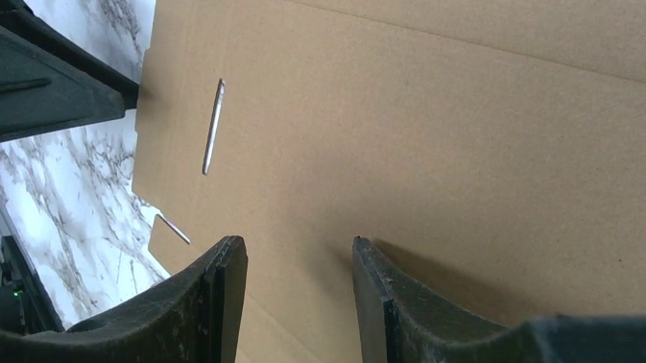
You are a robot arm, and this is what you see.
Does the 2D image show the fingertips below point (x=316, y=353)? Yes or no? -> no
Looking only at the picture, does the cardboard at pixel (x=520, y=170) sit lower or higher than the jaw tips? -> higher
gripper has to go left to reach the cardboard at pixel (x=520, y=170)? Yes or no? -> no
